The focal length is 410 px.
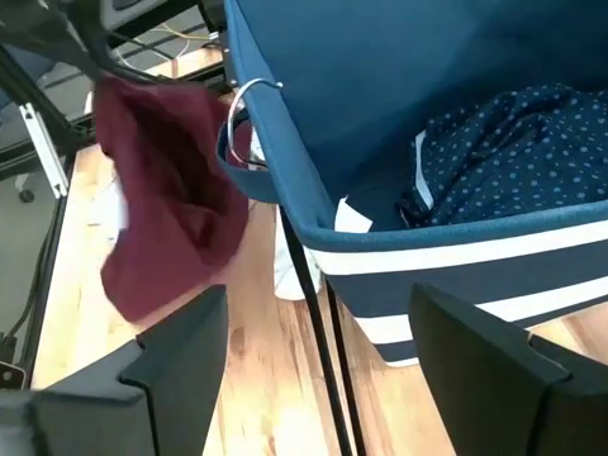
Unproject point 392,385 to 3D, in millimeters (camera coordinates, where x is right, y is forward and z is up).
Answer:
(77, 359, -138)

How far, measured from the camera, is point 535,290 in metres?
0.220

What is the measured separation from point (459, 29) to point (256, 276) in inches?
12.72

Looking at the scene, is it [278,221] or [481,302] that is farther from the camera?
[278,221]

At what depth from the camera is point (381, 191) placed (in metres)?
0.470

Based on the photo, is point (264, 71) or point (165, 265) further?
point (165, 265)

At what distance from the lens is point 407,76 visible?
0.407 m

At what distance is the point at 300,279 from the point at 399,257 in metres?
0.132

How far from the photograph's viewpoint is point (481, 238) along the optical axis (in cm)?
14.9

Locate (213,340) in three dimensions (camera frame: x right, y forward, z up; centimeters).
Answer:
(-1.9, 8.7, -2.4)

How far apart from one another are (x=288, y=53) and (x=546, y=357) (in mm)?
348

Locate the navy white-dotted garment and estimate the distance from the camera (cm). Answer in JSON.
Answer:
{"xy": [545, 141], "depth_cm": 36.1}

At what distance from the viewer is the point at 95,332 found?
18.61 inches

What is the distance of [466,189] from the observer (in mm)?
381

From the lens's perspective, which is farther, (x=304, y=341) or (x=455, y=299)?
(x=304, y=341)

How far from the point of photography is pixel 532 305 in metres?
0.250

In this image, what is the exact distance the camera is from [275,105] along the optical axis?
0.965ft

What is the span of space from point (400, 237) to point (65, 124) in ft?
2.401
